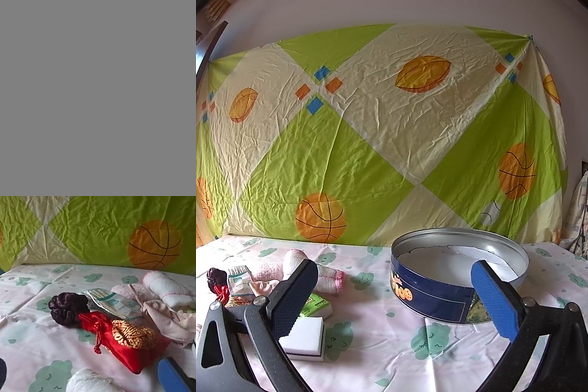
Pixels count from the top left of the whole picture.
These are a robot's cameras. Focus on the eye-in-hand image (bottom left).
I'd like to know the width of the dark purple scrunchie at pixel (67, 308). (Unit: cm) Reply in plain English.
In reality, the dark purple scrunchie at pixel (67, 308) is 6.1 centimetres wide.
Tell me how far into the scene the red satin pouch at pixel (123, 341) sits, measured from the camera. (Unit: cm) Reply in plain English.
The estimated depth of the red satin pouch at pixel (123, 341) from the camera is 19.6 centimetres.
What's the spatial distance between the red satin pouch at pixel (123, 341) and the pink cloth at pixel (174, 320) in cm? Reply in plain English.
The Euclidean distance from the red satin pouch at pixel (123, 341) to the pink cloth at pixel (174, 320) measures 9.1 centimetres.
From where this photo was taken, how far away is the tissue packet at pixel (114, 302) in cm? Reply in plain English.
The depth at the tissue packet at pixel (114, 302) is 26.9 centimetres.
